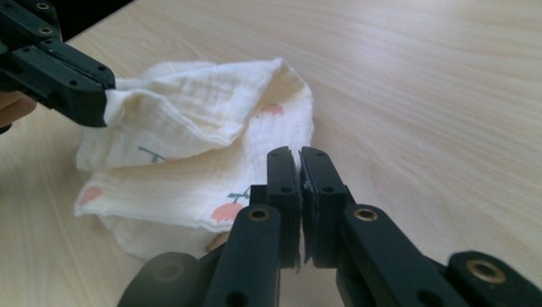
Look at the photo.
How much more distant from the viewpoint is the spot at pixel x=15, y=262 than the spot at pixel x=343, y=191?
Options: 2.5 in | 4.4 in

4.4 in

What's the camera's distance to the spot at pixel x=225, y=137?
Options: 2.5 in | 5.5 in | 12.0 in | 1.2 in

5.5 in

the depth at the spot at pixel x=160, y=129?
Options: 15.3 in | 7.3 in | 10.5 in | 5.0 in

5.0 in

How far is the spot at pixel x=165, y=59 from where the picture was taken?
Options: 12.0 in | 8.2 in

12.0 in

